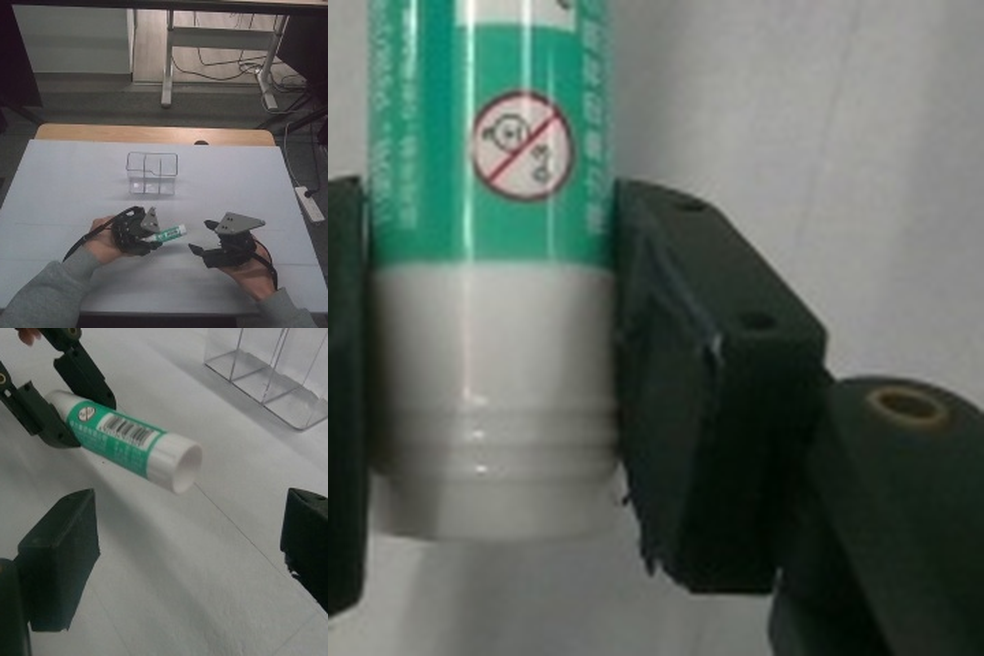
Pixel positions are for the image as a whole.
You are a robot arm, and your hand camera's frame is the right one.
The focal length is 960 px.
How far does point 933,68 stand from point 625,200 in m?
0.090

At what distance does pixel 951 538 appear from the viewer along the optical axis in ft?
0.220

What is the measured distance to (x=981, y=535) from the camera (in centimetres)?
6.8

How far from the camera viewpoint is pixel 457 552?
5.47 inches

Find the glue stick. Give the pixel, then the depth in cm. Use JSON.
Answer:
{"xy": [488, 90], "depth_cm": 8.0}

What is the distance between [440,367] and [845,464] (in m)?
0.032

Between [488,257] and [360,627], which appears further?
[360,627]

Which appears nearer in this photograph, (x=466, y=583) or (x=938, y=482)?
(x=938, y=482)

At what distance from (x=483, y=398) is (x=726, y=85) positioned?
0.096 m

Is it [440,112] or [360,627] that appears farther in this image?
[360,627]

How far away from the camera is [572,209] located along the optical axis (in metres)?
0.083

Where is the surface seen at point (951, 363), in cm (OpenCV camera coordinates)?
(4.1, 0.5, 15.4)

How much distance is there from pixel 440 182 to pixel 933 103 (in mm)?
105

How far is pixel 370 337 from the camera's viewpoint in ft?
0.271

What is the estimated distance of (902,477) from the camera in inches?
2.83

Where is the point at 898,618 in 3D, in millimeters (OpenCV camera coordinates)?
(15, 19, 66)

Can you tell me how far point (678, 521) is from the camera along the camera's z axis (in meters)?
0.081

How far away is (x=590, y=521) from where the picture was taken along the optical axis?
85mm
